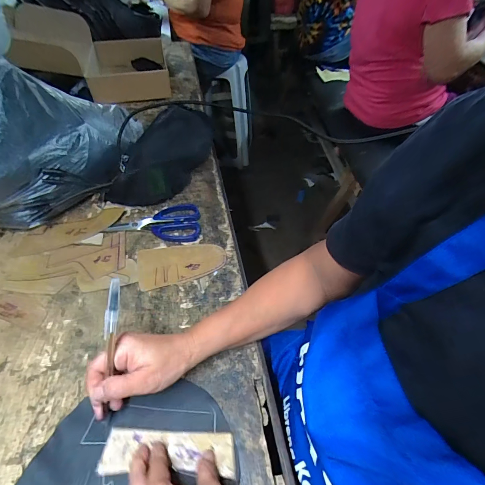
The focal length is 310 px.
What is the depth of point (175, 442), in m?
0.309
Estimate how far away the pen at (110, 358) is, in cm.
30.0
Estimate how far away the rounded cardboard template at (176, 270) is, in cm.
47.5
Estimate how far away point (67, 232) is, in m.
0.505
